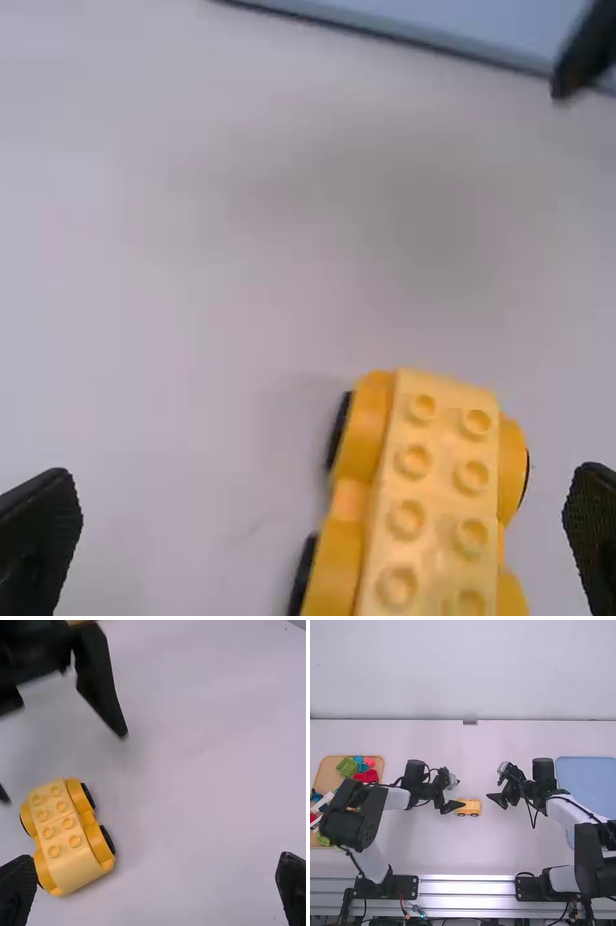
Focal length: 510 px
Relative to my fingers, the car near (438, 501) is on my right.
In the wrist camera frame, the gripper points at the car near (438, 501) by going down.
